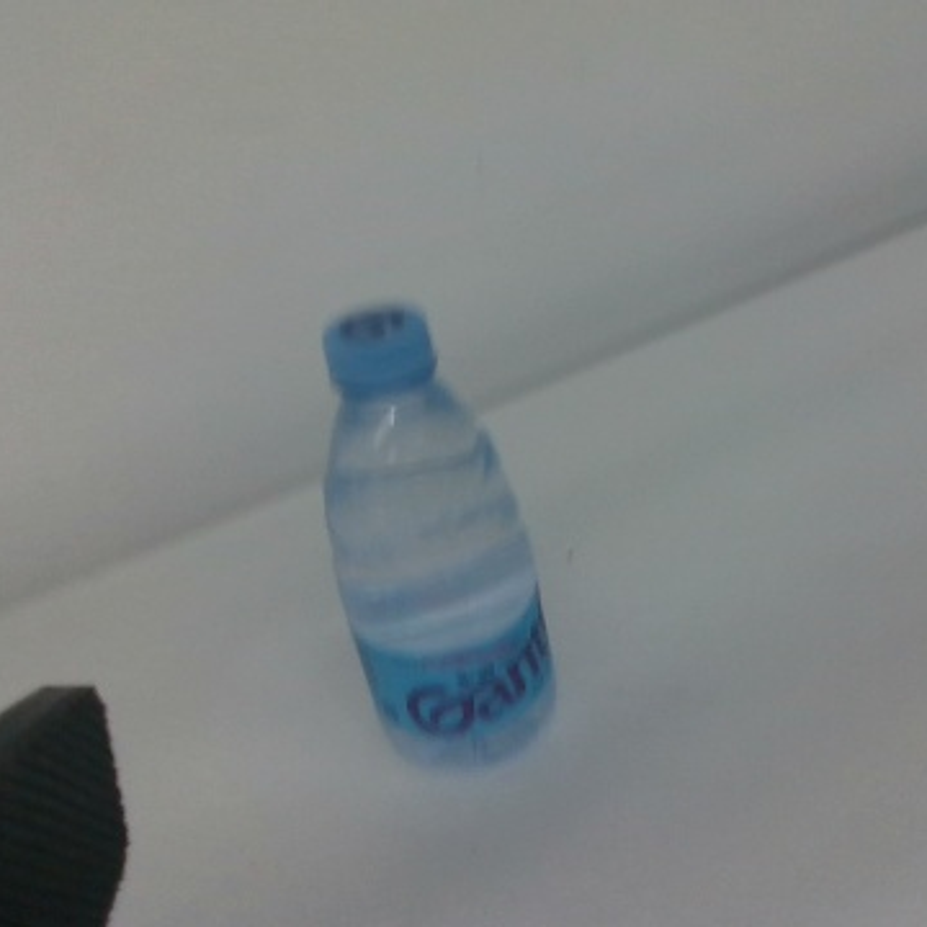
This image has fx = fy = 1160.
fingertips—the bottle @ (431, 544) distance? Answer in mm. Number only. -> 232
